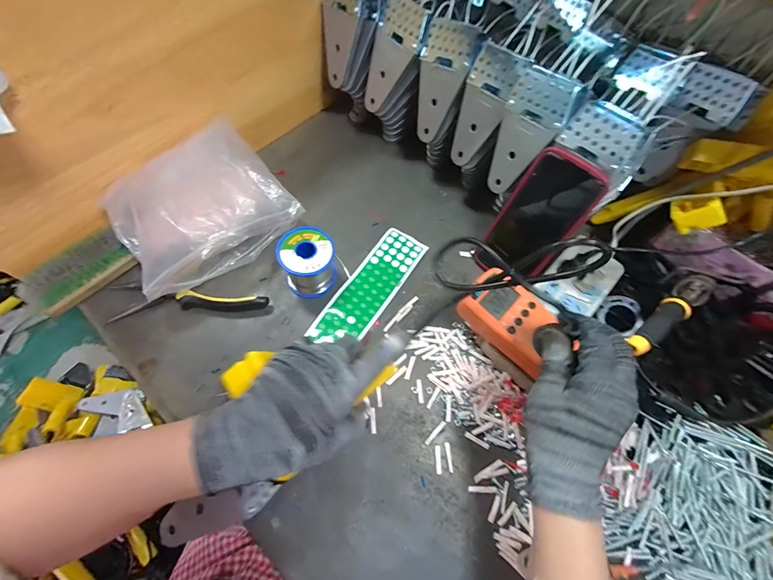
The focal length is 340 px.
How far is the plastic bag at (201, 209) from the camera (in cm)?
42.3
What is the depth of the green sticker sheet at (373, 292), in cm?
44.2
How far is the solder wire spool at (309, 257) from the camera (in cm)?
41.8
